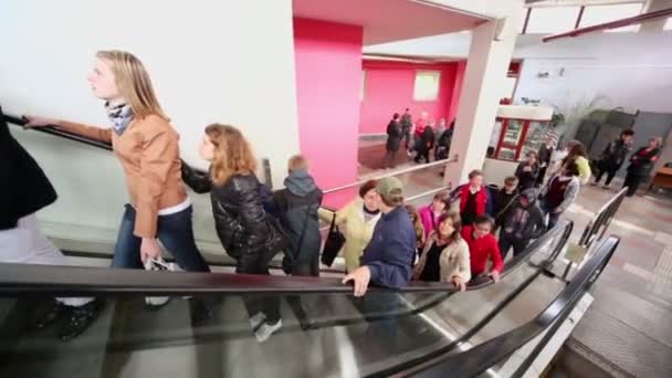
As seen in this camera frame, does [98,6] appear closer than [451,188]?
Yes

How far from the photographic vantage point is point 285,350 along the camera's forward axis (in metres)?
1.39

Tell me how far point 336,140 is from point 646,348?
3.58 m

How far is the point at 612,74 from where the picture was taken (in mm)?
6844

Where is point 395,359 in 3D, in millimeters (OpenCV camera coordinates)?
(380, 1096, 1638)

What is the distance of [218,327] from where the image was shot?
51.1 inches

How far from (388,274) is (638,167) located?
291 inches

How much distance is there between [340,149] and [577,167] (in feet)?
9.36

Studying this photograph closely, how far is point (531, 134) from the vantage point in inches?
218

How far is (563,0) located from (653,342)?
913 cm

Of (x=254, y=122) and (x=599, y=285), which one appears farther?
(x=599, y=285)

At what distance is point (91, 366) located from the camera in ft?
3.38

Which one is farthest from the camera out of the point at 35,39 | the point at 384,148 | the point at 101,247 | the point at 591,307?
the point at 384,148

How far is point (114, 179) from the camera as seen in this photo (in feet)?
5.26

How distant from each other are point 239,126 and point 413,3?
1.71m

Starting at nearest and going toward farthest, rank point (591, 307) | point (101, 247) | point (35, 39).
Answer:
point (35, 39) < point (101, 247) < point (591, 307)

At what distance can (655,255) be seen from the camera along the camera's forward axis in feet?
11.8

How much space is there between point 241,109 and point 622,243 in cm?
553

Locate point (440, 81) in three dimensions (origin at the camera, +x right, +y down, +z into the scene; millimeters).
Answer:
(4565, -4710, 11148)

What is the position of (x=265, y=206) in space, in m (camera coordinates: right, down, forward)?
(-0.47, 0.11, 1.69)

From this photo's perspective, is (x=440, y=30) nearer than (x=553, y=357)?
No

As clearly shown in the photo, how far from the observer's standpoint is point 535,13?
797 cm

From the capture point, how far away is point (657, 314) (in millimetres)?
2586
